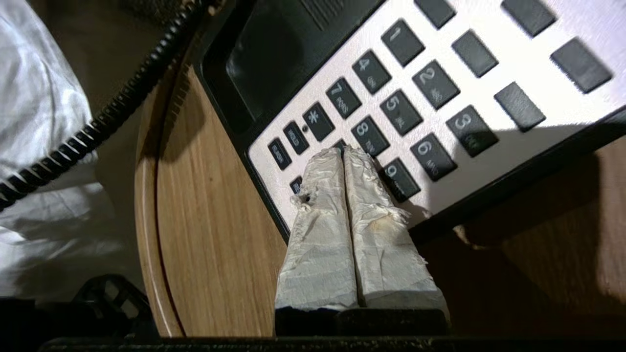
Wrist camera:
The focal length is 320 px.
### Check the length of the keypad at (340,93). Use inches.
It comes to about 0.6 inches.

